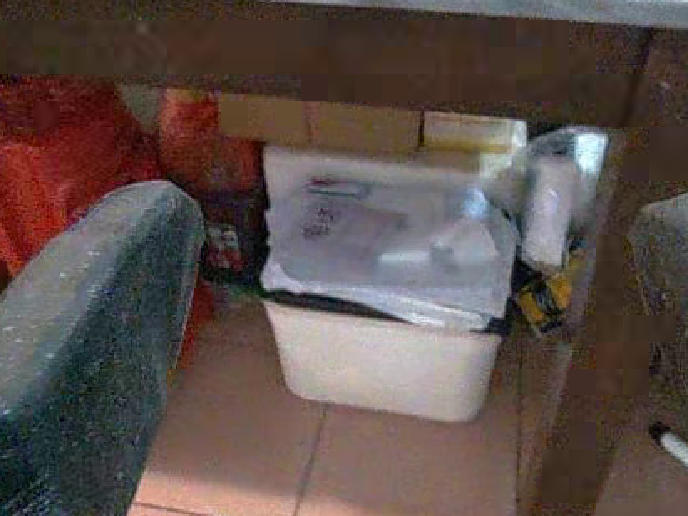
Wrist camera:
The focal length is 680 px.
> What distance separates point (x=392, y=161) from the camera? I need it in centimeters.
99.4
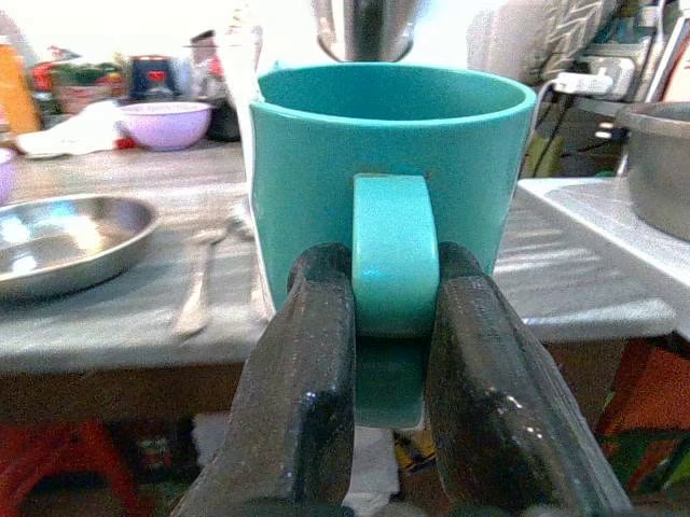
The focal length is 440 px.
> What distance separates point (x=295, y=117) from the camera? I need it in centimeters.
9.1
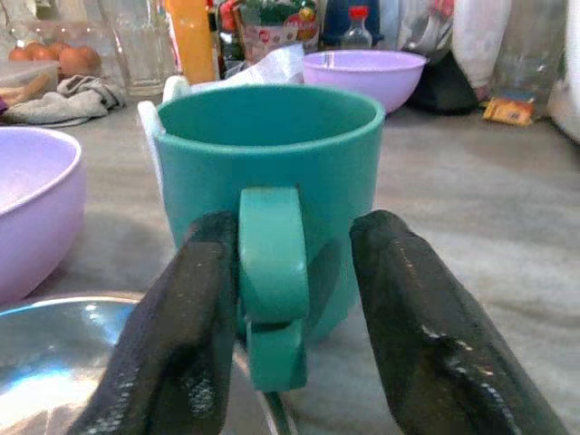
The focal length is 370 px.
> What distance separates point (x=563, y=396) from the camera? I need it in centimeters.
12.9
